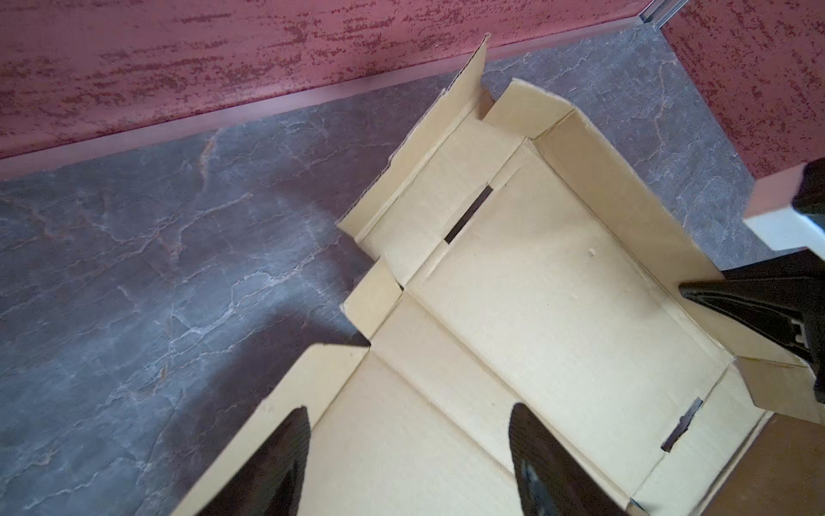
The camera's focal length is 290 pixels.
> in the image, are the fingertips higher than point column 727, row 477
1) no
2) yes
2)
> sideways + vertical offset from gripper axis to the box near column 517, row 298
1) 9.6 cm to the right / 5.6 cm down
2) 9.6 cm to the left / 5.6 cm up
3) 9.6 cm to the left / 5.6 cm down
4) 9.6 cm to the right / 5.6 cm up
1)
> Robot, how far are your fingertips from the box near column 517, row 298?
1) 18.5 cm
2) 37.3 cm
1)
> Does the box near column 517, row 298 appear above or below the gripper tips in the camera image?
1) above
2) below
1)
